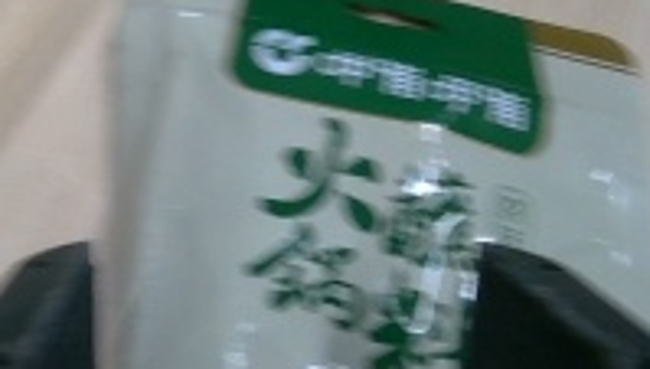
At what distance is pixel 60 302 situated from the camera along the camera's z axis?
7.7 centimetres

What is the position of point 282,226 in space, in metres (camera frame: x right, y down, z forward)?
(-0.009, 0.008, 0.140)

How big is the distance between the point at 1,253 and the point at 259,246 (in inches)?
2.10

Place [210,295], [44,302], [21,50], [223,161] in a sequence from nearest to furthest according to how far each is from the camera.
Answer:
[44,302], [210,295], [223,161], [21,50]

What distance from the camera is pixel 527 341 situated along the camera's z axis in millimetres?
89

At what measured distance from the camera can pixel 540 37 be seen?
0.194 metres

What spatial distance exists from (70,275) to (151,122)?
6.9 cm

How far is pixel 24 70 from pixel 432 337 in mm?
110

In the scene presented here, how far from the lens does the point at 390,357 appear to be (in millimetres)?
130

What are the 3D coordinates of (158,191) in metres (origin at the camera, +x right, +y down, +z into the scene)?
(-0.032, 0.001, 0.132)

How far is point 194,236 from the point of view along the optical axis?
0.423 ft

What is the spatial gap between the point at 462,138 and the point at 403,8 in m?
0.044

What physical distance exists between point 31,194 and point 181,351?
5.7 cm

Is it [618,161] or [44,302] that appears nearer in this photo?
[44,302]

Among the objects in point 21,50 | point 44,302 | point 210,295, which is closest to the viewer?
point 44,302

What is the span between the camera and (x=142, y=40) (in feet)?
0.532

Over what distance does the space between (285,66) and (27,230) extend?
0.218 ft

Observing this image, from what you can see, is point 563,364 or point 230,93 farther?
point 230,93

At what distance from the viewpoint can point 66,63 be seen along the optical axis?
16.5 cm

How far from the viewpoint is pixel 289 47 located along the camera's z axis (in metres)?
0.164

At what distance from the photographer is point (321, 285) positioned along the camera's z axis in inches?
5.29

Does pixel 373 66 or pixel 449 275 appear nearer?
pixel 449 275

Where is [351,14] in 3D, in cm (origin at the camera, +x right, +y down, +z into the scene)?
(0.5, -4.0, 17.8)
